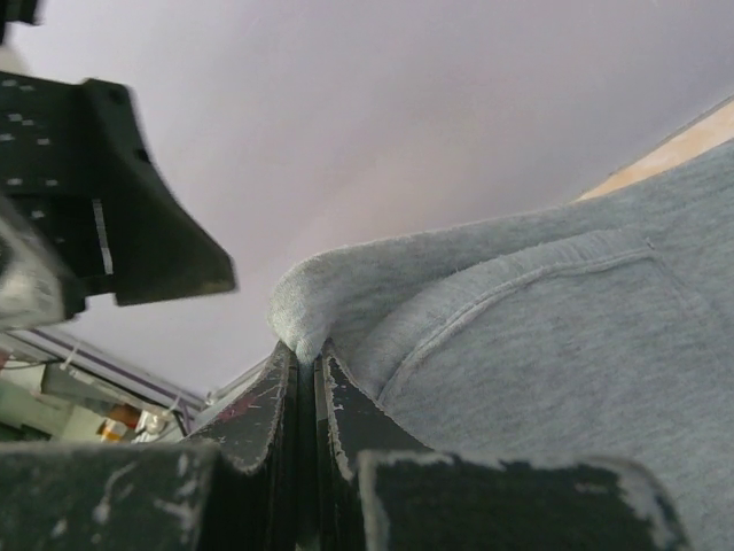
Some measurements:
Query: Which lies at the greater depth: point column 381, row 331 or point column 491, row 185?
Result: point column 491, row 185
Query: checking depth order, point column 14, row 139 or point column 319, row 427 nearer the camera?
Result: point column 319, row 427
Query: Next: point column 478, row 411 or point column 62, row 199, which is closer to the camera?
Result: point column 478, row 411
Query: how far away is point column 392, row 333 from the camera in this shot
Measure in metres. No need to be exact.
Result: 0.16
